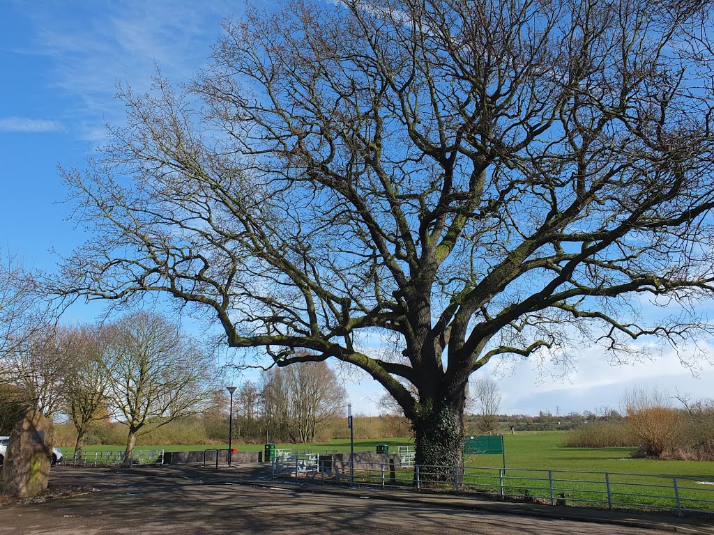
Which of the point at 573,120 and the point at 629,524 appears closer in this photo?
the point at 629,524

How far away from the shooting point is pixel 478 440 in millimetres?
19812

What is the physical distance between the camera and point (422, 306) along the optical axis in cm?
1817

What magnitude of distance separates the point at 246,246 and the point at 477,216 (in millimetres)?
7173

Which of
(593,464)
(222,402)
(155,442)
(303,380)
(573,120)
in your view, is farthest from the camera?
(303,380)

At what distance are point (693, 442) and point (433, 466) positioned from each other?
26.7 metres

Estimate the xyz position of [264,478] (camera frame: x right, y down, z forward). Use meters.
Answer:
(-4.15, 9.50, 23.16)

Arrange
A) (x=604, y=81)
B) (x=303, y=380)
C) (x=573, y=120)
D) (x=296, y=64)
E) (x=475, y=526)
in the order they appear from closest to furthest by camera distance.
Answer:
(x=604, y=81) < (x=475, y=526) < (x=573, y=120) < (x=296, y=64) < (x=303, y=380)

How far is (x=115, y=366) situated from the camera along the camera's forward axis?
37.0 metres

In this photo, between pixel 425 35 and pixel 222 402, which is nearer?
pixel 425 35

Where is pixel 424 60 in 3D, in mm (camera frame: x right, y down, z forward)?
(1887, -5737, 14320)

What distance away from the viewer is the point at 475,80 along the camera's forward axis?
13805 mm

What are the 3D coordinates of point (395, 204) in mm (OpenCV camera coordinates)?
(1350, -2201, 18000)

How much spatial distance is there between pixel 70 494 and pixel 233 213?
32.3 feet

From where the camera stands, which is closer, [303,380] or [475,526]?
[475,526]

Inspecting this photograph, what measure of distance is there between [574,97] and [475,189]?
612cm

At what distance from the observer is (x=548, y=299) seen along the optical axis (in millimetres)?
15930

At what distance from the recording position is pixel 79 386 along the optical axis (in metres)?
37.3

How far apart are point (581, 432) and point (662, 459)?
58.5 feet

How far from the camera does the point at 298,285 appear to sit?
57.2 feet

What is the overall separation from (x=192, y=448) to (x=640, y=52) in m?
52.0

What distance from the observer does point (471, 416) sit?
5191 cm

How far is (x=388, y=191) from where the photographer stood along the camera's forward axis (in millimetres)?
18156
